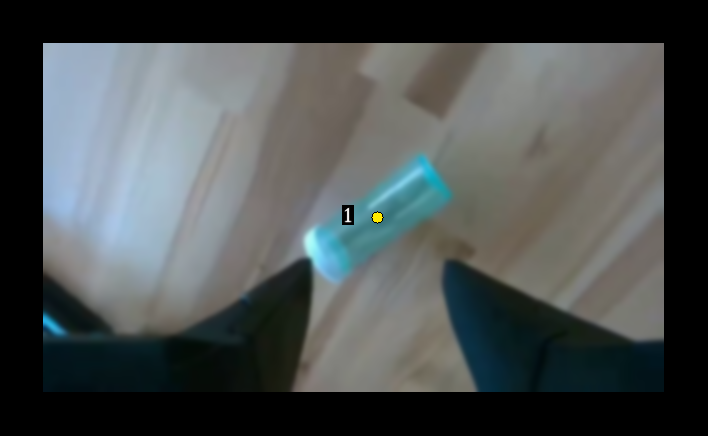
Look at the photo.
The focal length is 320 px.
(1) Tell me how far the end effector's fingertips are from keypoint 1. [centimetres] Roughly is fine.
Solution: 3 centimeters
